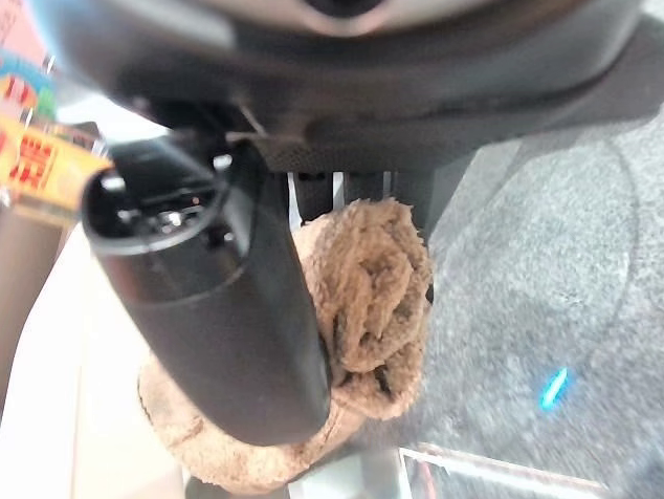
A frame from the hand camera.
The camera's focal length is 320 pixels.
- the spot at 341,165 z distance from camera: 8 cm
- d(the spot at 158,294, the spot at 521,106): 7 cm
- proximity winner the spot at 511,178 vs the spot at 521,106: The spot at 521,106
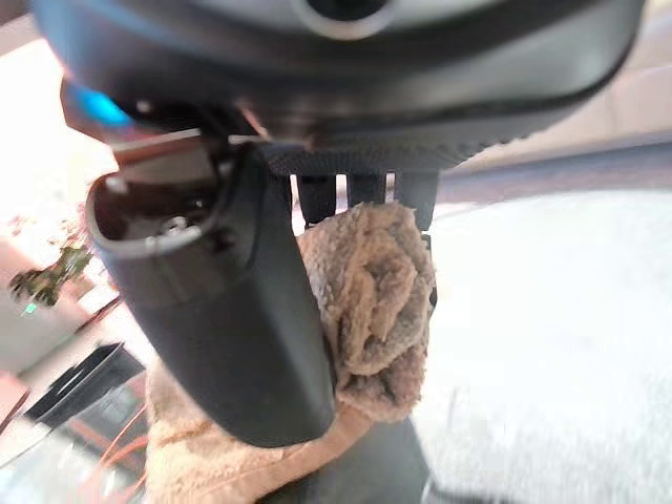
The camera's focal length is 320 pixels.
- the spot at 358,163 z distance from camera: 7 cm
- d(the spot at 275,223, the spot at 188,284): 2 cm
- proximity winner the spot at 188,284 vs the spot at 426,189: The spot at 188,284
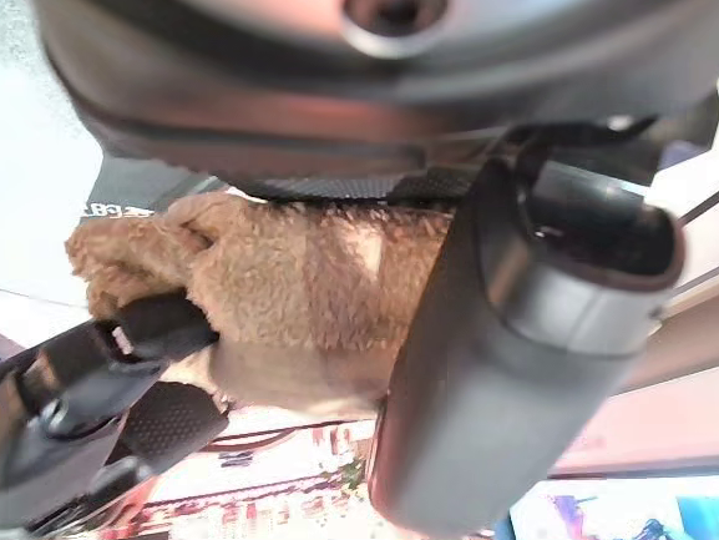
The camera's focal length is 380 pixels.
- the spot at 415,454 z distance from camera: 8 cm
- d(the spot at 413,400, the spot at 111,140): 7 cm
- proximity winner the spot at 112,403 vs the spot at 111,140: The spot at 111,140
